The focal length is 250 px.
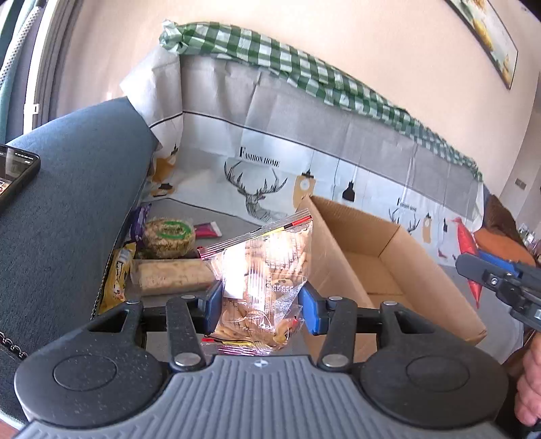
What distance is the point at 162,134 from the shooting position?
46.9cm

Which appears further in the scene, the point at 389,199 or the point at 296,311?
the point at 389,199

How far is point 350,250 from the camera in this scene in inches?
21.87

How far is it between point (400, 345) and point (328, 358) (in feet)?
0.08

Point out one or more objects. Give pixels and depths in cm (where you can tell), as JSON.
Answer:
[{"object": "round rice cake pack", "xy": [169, 236], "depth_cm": 35.1}, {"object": "green checked cloth", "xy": [304, 71], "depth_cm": 60.0}, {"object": "dark blue sofa armrest", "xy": [68, 209], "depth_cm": 16.6}, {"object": "black phone", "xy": [14, 172]}, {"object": "long pale bar", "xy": [172, 275], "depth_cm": 31.2}, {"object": "open cardboard box", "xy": [389, 270], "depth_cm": 54.3}]

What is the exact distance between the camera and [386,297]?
0.45 metres

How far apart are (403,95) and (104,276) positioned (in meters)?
1.15

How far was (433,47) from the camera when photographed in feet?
2.41

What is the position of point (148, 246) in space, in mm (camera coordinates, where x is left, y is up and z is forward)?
(163, -29, 334)

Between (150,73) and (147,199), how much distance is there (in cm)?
29.2

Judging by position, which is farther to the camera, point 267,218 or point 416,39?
point 416,39

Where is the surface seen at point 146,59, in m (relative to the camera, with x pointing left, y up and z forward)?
(0.284, 0.405, 0.467)

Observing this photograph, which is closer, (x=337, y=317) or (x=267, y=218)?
(x=337, y=317)

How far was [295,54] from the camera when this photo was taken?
0.60m

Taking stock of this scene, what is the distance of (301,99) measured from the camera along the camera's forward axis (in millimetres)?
643

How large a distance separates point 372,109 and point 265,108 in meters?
0.37

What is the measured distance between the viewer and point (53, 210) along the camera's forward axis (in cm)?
14.8

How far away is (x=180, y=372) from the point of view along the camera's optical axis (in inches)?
2.16
